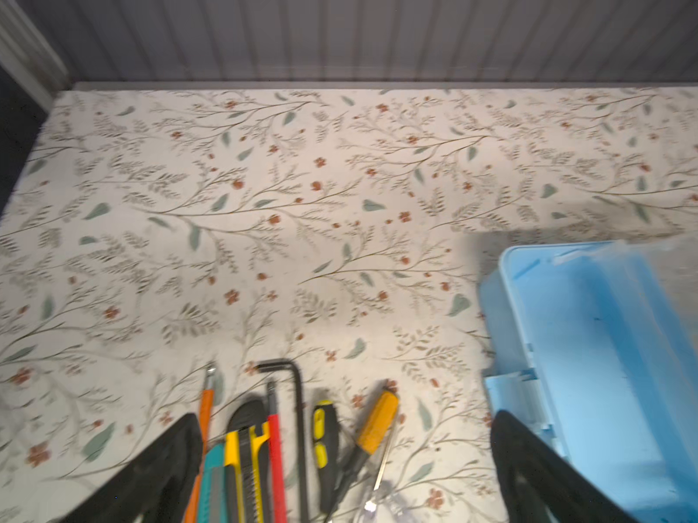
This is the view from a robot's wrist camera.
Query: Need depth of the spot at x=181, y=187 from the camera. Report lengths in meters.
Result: 0.390 m
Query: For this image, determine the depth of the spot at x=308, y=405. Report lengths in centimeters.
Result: 29.6 cm
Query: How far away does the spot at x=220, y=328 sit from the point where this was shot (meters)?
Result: 0.319 m
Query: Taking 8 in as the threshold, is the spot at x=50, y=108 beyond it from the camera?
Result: Yes
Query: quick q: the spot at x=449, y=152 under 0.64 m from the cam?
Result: Yes
